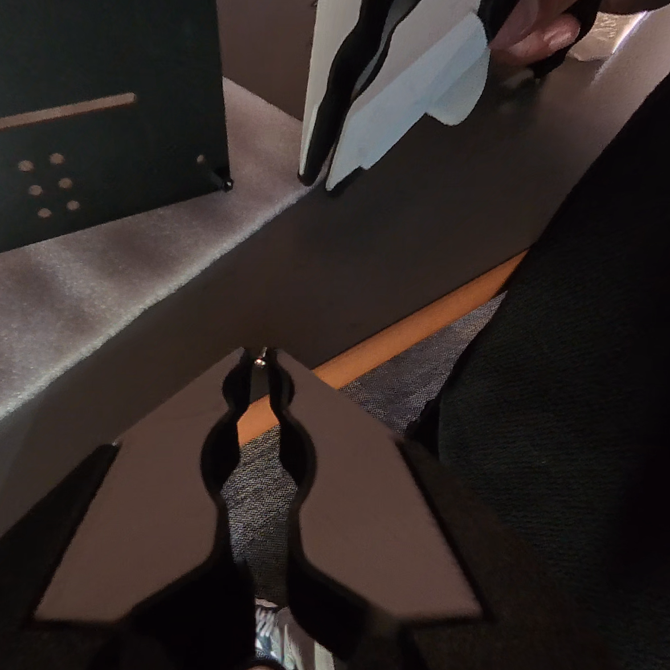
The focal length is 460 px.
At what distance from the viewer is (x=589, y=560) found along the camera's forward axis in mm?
148

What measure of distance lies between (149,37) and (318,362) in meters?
0.114

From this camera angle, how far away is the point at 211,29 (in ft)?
0.523

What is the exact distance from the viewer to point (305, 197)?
20.2cm

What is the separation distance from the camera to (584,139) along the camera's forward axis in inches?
9.97

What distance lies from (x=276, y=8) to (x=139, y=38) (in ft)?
0.557

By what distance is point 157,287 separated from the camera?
0.159 meters

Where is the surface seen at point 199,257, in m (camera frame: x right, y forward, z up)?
(-0.053, 0.170, 0.028)

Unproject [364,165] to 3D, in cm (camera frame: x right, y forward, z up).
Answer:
(0.7, 18.1, 6.0)

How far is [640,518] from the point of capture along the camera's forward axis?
0.139 meters

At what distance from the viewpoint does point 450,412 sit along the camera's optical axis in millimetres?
218

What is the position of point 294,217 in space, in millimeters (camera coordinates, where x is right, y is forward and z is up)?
(-20, 195, 46)

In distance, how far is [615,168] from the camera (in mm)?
178

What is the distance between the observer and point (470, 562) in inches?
2.79
